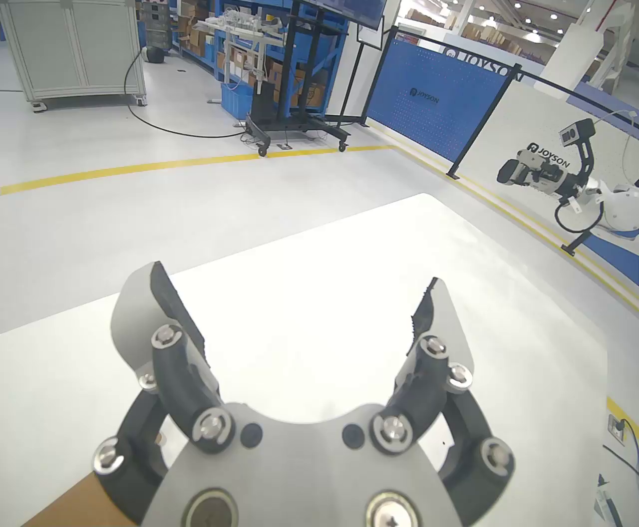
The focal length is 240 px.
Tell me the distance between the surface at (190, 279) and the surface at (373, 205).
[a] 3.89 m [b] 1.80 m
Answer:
b
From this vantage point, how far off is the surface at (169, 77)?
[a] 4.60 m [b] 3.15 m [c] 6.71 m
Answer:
b
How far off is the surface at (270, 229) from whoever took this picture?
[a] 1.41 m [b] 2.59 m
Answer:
a
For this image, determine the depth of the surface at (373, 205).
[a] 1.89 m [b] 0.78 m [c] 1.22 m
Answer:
a
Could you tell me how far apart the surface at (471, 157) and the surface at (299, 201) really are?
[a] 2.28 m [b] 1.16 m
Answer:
a
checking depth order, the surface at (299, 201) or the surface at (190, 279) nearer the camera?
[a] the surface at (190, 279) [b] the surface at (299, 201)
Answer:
a
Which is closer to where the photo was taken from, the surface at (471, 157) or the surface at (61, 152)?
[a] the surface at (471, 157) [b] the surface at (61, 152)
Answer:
b
